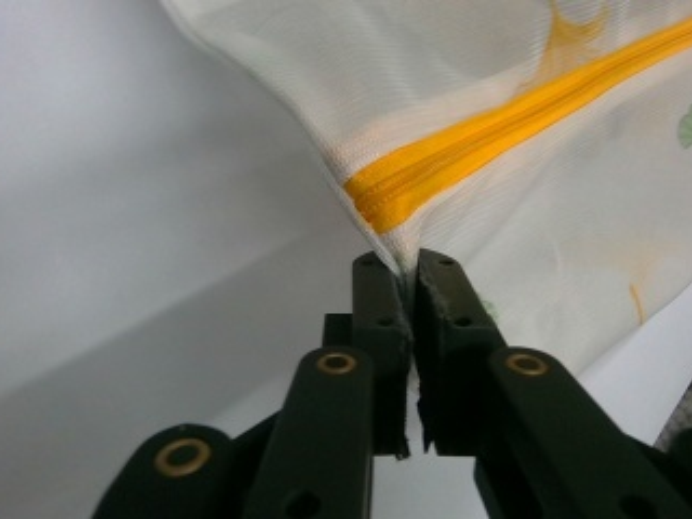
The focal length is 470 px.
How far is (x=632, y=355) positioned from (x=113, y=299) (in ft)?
0.64

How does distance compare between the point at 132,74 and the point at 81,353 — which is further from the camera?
the point at 132,74

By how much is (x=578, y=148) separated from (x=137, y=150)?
174mm

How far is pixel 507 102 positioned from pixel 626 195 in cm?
7.7

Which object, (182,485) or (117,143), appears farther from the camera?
(117,143)

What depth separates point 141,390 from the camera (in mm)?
123

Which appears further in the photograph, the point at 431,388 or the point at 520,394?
the point at 431,388

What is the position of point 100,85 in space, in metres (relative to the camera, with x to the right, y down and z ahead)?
(-0.075, -0.054, 0.146)

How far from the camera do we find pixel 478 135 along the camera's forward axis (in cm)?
16.6

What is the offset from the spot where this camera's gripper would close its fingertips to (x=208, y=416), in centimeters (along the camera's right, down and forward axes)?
(-5.0, 3.4, 1.3)

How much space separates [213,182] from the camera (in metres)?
0.15

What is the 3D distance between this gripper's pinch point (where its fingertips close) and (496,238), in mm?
73

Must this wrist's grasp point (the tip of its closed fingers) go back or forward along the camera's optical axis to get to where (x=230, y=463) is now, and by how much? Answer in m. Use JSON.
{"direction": "back", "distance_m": 0.058}

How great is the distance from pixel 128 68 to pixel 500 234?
0.14 meters

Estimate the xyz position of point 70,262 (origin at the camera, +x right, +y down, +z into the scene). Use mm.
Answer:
(-74, 1, 128)

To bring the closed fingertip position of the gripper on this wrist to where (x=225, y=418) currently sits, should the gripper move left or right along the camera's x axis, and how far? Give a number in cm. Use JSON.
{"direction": "left", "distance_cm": 4.6}

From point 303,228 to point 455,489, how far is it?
0.09 metres

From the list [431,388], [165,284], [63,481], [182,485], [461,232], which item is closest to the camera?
[182,485]

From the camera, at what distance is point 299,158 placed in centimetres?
16.1

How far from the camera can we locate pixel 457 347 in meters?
0.07

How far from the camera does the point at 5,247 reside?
0.12 metres

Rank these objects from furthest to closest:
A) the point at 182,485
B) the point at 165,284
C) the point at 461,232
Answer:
1. the point at 461,232
2. the point at 165,284
3. the point at 182,485

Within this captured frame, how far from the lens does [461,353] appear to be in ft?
0.24

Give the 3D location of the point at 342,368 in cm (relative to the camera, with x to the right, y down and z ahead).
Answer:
(0.0, 1.6, 6.9)

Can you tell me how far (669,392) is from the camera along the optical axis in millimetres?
191

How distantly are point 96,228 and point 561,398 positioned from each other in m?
0.12

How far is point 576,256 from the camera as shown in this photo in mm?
184
